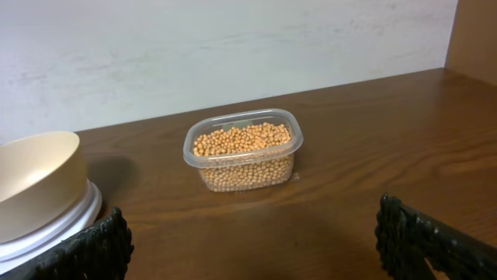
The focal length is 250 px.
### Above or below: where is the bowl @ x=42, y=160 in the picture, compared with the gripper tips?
above

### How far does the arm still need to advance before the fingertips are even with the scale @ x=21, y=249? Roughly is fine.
approx. 13 cm

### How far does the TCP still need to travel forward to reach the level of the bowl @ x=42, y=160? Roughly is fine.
approx. 25 cm

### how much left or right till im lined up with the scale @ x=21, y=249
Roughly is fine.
25 cm left

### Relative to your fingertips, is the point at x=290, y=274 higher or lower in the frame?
lower

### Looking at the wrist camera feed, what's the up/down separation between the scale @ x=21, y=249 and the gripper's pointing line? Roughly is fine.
16 cm down

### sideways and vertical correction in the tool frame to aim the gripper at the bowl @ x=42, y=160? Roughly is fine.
31 cm left, 11 cm down

